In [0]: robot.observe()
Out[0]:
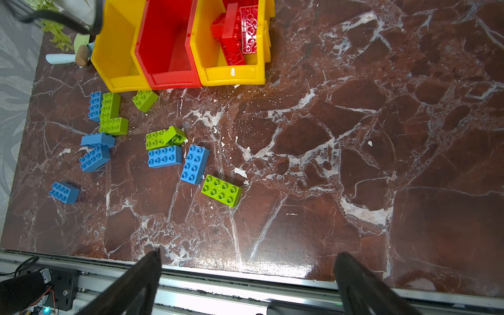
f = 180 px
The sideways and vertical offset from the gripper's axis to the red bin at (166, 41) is 0.167 m left and 0.129 m up.
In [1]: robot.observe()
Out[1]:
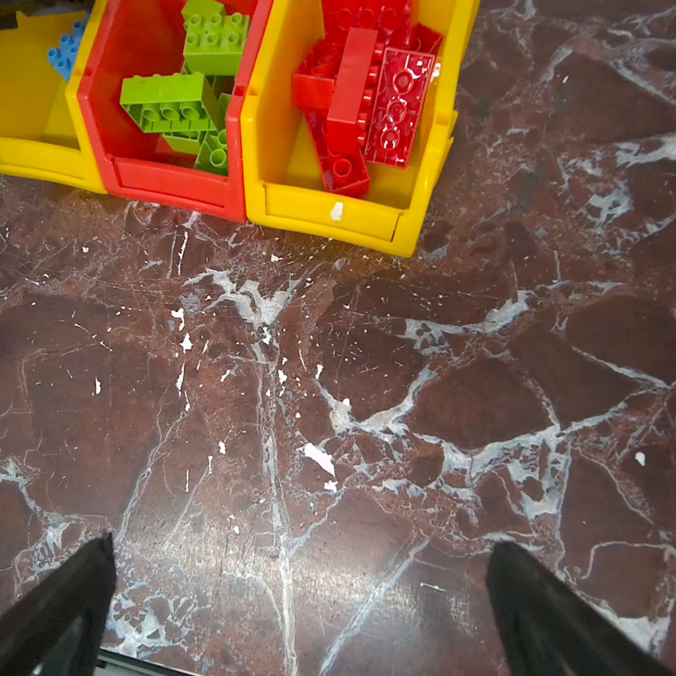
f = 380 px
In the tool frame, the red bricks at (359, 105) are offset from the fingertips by 0.043 m right, 0.103 m up and 0.215 m forward.
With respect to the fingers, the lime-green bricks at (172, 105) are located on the left.
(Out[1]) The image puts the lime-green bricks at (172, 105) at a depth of 0.277 m.
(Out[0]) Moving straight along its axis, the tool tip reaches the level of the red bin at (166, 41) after 0.394 m.
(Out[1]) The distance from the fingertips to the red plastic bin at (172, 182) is 0.260 m.
